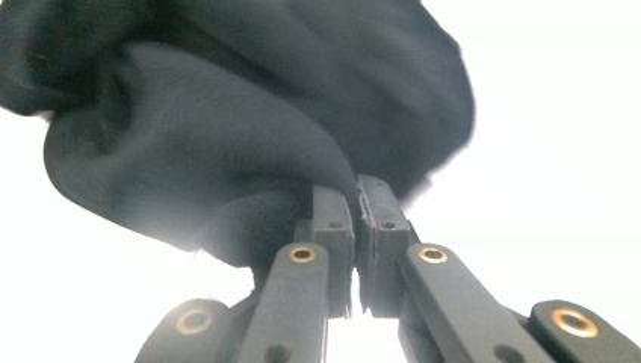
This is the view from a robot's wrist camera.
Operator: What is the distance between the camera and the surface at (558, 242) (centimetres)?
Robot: Approximately 15.8 centimetres
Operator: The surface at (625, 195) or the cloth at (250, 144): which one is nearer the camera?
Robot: The cloth at (250, 144)
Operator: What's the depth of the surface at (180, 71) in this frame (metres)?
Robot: Approximately 0.116 metres
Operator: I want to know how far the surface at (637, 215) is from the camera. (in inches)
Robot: Approximately 6.5 inches
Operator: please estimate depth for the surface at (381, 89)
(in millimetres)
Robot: Approximately 137 millimetres
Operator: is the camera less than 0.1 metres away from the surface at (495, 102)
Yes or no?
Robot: No
